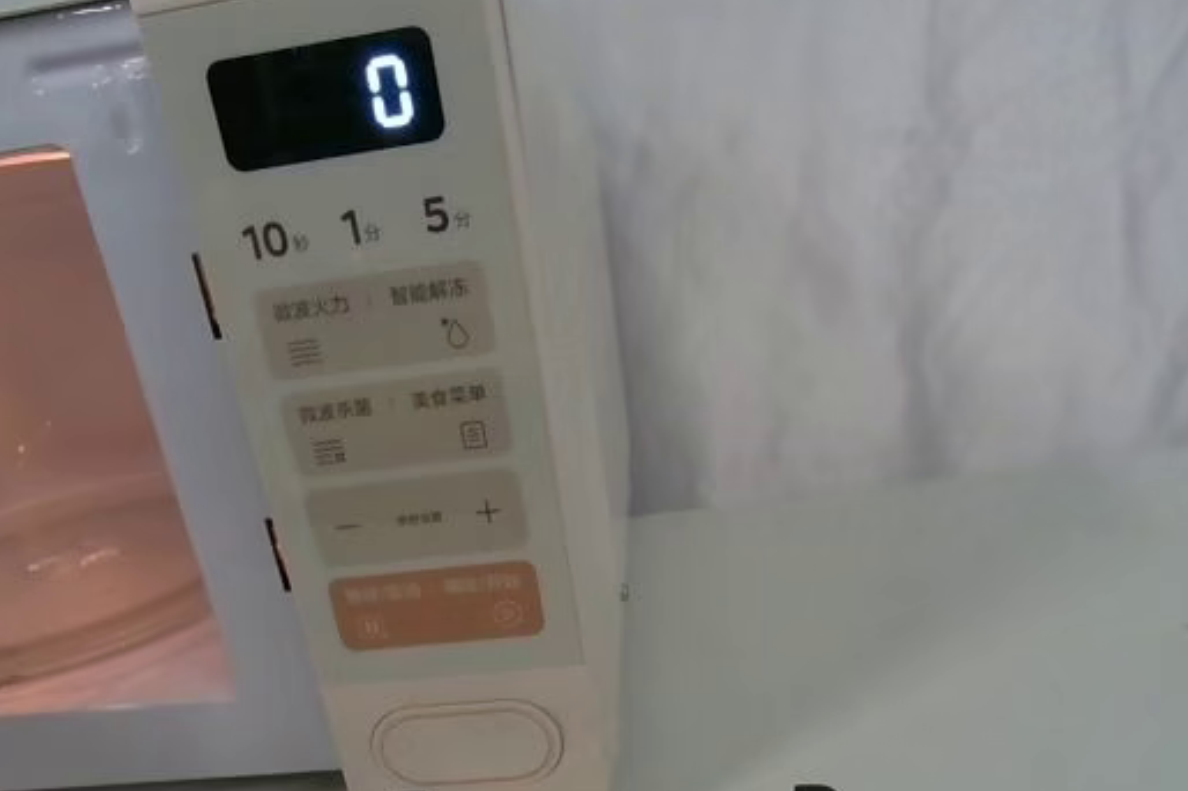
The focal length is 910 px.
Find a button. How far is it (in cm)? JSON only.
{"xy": [470, 743], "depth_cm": 26.7}
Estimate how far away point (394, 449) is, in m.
0.234
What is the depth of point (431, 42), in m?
0.199
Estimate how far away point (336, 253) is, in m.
0.217
